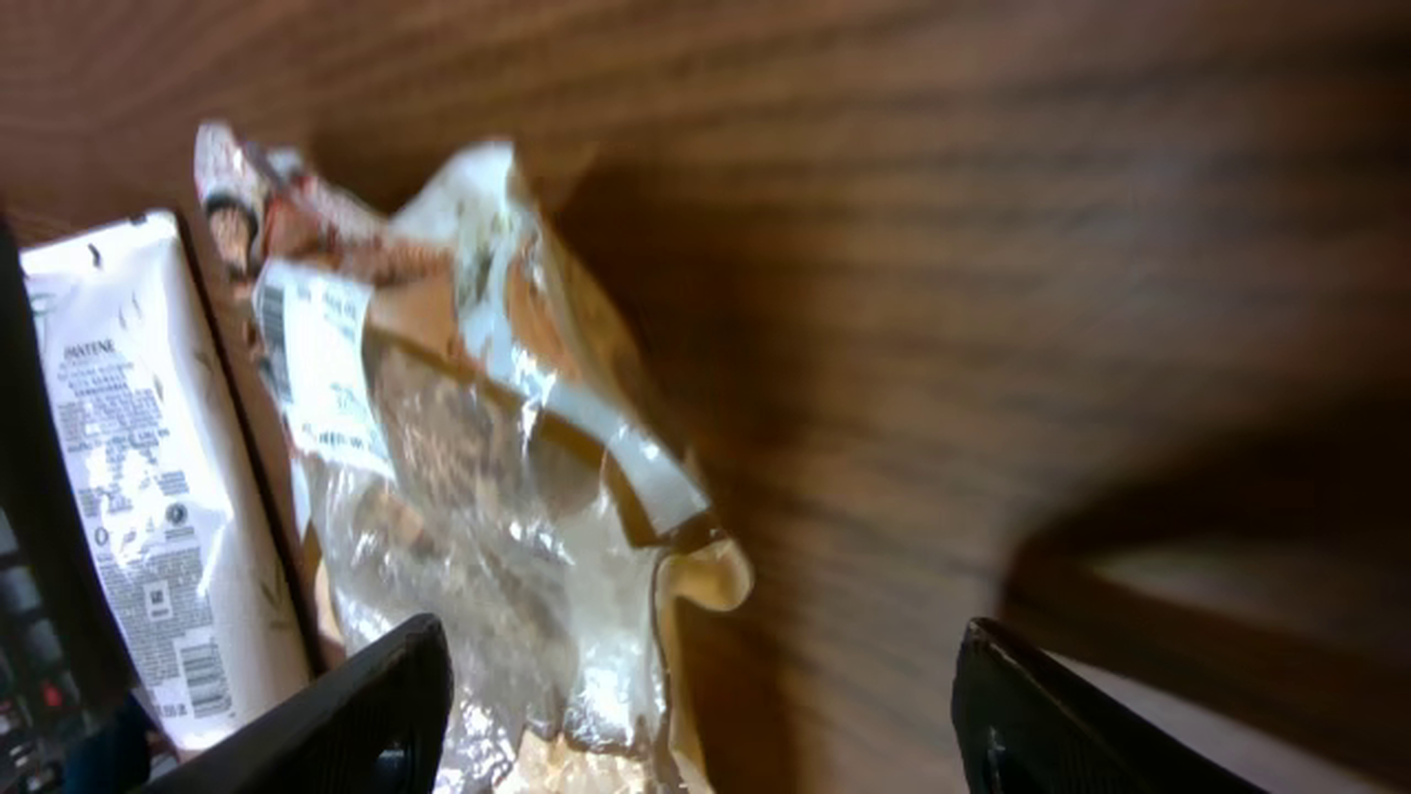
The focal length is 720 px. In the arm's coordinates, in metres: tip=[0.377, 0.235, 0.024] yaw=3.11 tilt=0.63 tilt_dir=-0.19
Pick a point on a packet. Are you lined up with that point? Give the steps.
Packet: pixel (173, 519)
Spot straight below the gripper: (812, 550)
Error right in the picture ≈ -0.240 m
Error up in the picture ≈ -0.064 m, after correcting for the viewing angle (in raw pixels, the point is above the landing spot)
Picture right, in the arm's axes = (cos(yaw), sin(yaw)) = (cos(3.11), sin(3.11)) = (-1.000, 0.032)
Picture up, in the arm's axes = (-sin(yaw), cos(yaw)) = (-0.032, -1.000)
Move = error right · picture right + error up · picture up = -0.240 · (-1.000, 0.032) + (-0.064) · (-0.032, -1.000) = (0.242, 0.056) m
Target = tip + move = (0.377, 0.235) + (0.242, 0.056) = (0.619, 0.291) m
Distance to move = √(0.242² + 0.056²) = 0.248 m
Lined up (within 0.02 m)? 0.248 ≥ 0.02, so no
